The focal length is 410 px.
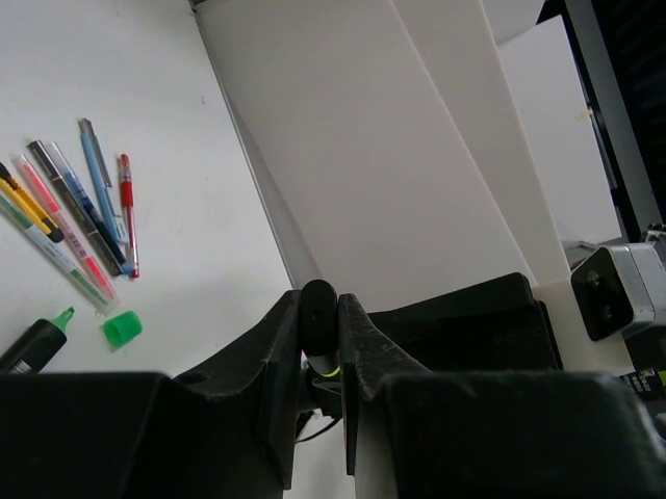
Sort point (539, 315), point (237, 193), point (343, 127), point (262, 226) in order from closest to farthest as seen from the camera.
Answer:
point (539, 315)
point (237, 193)
point (262, 226)
point (343, 127)

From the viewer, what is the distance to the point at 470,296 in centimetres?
23.2

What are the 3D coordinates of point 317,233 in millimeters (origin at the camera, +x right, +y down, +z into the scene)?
(-40, -49, 905)

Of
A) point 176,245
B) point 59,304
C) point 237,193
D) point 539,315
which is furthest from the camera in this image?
point 237,193

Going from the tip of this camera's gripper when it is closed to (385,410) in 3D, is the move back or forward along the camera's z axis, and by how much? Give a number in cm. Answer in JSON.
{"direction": "back", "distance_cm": 11.6}

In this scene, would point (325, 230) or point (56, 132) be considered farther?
point (325, 230)

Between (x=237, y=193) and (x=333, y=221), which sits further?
(x=333, y=221)

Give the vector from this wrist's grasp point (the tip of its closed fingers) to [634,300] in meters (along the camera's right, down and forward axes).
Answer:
(0.141, 0.004, 0.034)

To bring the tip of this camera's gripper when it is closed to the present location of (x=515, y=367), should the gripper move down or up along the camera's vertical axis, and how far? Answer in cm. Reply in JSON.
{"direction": "down", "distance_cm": 4.6}

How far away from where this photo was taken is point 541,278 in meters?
0.907

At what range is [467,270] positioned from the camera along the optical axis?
34.98 inches

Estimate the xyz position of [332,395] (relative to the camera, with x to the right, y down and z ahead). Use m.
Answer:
(-0.005, 0.189, 0.549)

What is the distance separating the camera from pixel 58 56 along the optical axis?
0.430 m

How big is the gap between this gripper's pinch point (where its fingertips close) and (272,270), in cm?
63.0

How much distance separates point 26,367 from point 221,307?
0.946ft

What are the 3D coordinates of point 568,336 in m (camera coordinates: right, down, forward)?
(0.128, 0.044, 0.222)

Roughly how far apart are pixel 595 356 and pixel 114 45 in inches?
24.62

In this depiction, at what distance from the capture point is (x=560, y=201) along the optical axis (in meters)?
1.943

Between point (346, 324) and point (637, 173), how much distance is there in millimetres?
4599

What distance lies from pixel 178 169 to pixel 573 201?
193.6cm

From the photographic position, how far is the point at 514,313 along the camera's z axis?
0.229 meters

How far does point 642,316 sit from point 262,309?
569mm

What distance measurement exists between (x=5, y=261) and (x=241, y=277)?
35.8cm

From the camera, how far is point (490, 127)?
34.00 inches

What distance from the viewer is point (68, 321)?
33.2 centimetres

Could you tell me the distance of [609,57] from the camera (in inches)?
144.42

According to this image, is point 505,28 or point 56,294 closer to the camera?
point 56,294
